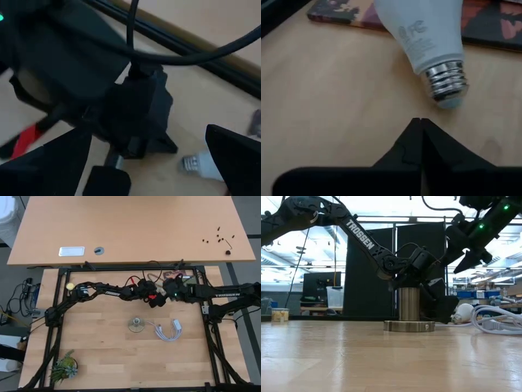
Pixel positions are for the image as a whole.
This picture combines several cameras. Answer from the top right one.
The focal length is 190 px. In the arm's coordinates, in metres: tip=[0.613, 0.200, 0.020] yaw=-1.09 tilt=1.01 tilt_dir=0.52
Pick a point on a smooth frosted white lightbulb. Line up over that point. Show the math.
Smooth frosted white lightbulb: at (420, 24)
Going straight down, the gripper lands at: (420, 126)
Error right in the picture ~ 0.001 m
Error up in the picture ~ 0.031 m
Picture right, in the arm's axes = (cos(yaw), sin(yaw)) = (cos(-1.09), sin(-1.09)) = (0.462, -0.887)
Picture up, in the arm's axes = (-sin(yaw), cos(yaw)) = (0.887, 0.462)
Move = error right * picture right + error up * picture up = 0.001 * (0.462, -0.887) + 0.031 * (0.887, 0.462) = (0.028, 0.013) m
Target = tip + move = (0.613, 0.200) + (0.028, 0.013) = (0.641, 0.213) m
Length of the move = sqrt(0.028**2 + 0.013**2) = 0.031 m
Lined up before the move (within 0.02 m)? 0.031 >= 0.02, so no
